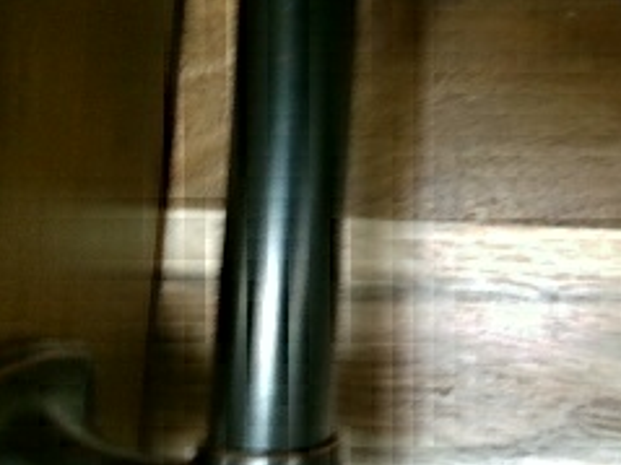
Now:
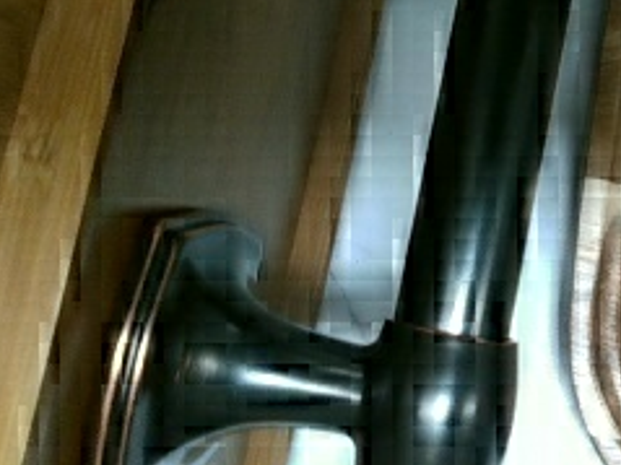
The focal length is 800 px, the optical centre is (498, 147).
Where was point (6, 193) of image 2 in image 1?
out of view
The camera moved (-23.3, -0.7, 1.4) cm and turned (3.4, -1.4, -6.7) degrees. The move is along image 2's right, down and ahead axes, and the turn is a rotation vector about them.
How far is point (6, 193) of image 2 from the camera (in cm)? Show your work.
In image 1: out of view, so can't triangulate
Estimated depth ≈ 10.7 cm
